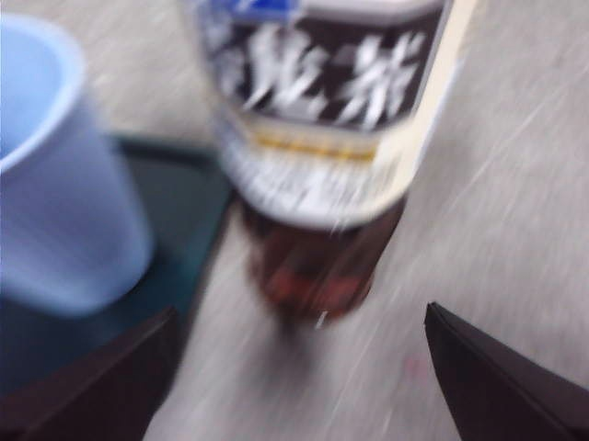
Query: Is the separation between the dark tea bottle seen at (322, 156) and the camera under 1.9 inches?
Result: No
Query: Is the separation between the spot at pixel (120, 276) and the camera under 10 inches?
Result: Yes
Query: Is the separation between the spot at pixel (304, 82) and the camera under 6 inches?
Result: Yes
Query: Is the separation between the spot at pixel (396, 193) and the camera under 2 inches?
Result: No
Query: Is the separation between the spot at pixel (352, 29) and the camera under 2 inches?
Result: No
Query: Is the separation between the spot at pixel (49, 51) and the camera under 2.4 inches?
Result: No
